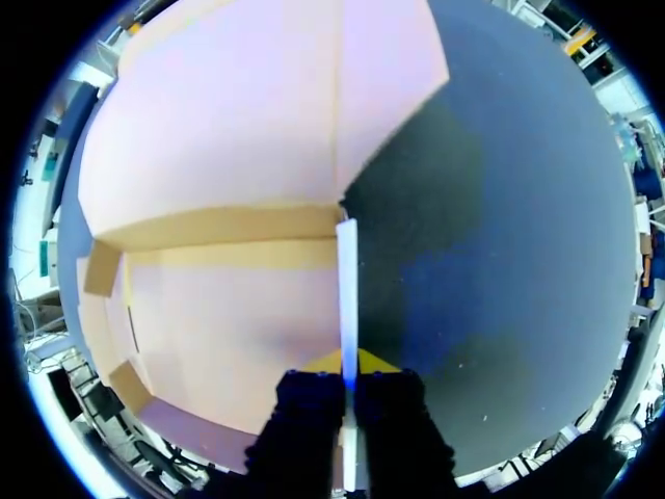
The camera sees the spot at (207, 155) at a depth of 0.11 metres.
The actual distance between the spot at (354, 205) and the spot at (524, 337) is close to 0.14 metres.
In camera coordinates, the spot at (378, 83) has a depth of 0.10 metres.
